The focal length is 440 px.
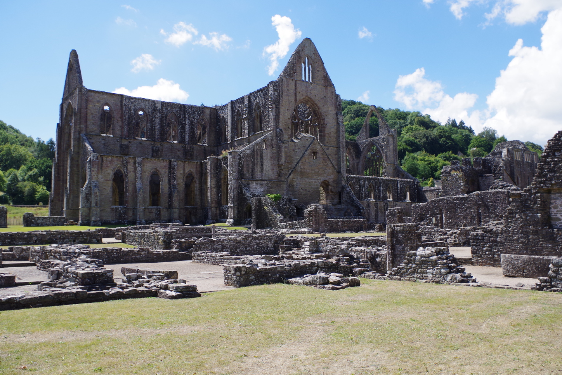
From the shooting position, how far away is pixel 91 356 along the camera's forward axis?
17.6ft

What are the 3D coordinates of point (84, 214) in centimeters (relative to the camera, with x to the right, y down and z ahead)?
(-1642, 226, 3679)

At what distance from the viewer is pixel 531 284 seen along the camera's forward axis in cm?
1034

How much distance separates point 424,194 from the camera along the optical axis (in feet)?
173

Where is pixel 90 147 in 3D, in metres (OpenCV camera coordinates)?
(-17.29, -3.66, 39.98)

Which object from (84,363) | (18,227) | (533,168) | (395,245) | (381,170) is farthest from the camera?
(381,170)

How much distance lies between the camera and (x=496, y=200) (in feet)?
73.0

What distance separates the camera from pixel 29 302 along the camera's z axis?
851 cm

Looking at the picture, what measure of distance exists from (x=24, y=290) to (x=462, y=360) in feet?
30.7

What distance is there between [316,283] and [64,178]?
40.7 metres

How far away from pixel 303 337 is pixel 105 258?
13804 mm

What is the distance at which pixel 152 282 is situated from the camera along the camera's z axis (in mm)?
10655

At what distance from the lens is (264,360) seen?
17.4ft

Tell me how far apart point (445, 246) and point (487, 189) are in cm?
2297

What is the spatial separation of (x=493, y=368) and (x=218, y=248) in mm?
16348

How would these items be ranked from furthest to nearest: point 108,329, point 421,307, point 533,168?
point 533,168 → point 421,307 → point 108,329

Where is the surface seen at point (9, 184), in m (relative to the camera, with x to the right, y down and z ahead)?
(-41.85, -0.49, 67.91)

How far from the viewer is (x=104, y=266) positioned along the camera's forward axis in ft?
50.9

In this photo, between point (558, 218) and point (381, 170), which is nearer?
point (558, 218)

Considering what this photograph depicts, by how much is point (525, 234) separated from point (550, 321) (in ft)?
28.3

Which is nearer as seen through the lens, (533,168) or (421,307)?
(421,307)

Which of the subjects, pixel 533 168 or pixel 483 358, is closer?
pixel 483 358

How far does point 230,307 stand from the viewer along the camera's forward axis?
8.40m
